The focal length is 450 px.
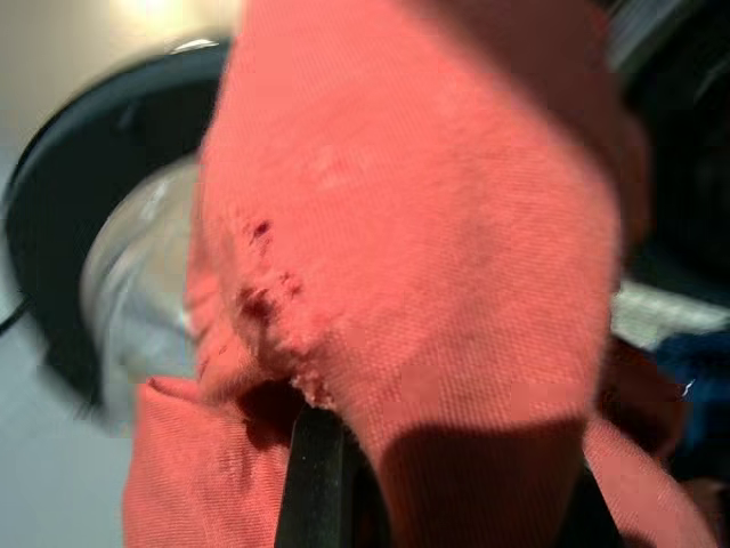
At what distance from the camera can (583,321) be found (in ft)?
0.207

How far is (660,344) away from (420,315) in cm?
35.9

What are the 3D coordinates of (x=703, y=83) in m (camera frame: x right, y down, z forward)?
(0.207, -0.119, 0.269)

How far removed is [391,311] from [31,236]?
325mm

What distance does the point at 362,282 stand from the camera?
0.066 m

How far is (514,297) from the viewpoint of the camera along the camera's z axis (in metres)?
0.063

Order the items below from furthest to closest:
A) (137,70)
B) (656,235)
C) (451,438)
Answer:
(656,235) → (137,70) → (451,438)

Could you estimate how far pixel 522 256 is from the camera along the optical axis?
64 mm

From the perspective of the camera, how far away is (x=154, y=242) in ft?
0.945

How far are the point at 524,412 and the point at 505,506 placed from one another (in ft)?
0.043

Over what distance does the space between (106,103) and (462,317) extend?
0.265 metres

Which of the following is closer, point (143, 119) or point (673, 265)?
point (143, 119)

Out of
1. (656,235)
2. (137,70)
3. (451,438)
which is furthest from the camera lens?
(656,235)

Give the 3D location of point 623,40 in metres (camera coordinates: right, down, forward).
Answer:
(0.158, -0.144, 0.268)

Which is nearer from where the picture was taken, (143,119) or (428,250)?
(428,250)

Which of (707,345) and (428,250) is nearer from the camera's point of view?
(428,250)

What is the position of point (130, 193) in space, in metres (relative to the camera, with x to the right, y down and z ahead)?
(-0.148, -0.054, 0.282)

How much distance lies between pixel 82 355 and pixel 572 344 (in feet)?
1.338

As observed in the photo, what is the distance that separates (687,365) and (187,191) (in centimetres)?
36.2

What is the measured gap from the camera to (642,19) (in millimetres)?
254

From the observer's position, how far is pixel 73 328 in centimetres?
34.9

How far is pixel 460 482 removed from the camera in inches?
2.40

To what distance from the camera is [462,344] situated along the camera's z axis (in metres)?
0.062
